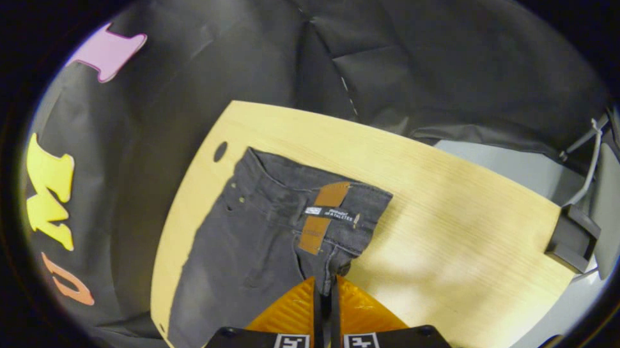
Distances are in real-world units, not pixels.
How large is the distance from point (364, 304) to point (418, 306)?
0.319 ft

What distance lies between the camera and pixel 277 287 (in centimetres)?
20.8

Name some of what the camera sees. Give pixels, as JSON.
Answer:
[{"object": "waist", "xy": [333, 249]}]

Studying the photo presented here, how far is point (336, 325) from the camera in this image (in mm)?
73

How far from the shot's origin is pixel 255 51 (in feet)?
1.592

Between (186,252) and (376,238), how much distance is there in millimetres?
412

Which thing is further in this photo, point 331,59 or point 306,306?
point 331,59

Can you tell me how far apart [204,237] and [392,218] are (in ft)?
1.044

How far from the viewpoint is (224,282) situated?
25.6cm

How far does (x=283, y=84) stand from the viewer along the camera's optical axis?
57.8 centimetres

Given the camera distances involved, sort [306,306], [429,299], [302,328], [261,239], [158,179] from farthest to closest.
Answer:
[158,179] → [261,239] → [429,299] → [306,306] → [302,328]

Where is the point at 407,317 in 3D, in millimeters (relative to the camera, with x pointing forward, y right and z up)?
(131, 90, -150)

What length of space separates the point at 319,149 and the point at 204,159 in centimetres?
34.2

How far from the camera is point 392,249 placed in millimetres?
172

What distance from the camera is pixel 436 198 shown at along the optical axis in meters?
0.169

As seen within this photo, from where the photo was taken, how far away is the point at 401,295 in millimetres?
146

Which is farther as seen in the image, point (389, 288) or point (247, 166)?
point (247, 166)

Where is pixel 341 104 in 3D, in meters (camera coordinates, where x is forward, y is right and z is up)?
(0.838, 0.132, 0.346)
